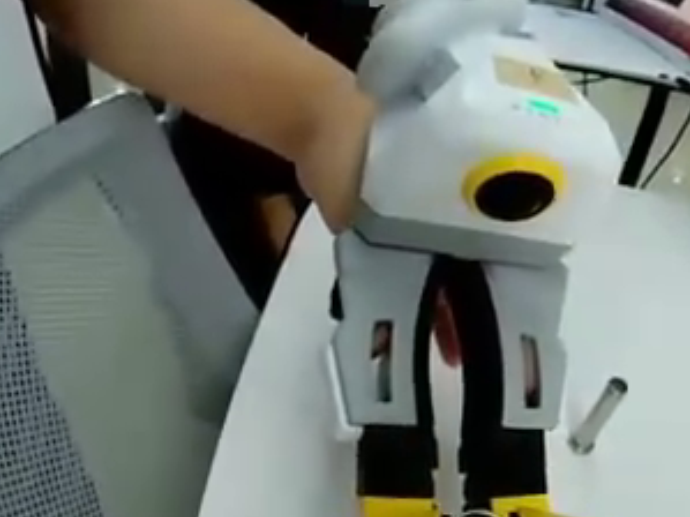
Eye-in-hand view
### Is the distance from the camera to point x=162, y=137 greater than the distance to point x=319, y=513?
yes

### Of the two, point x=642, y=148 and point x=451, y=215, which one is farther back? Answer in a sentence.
Between point x=451, y=215 and point x=642, y=148, the one that lies farther from the camera is point x=642, y=148.

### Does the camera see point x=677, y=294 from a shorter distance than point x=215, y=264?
no

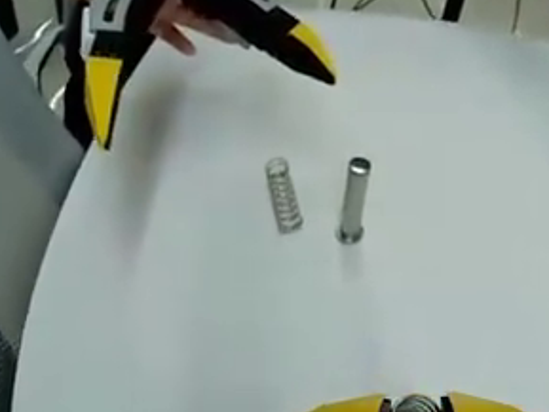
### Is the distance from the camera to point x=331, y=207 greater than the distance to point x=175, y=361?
yes

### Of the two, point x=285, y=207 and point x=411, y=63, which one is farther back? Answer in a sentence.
Between point x=411, y=63 and point x=285, y=207, the one that lies farther from the camera is point x=411, y=63.

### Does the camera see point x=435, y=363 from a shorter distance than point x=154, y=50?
yes

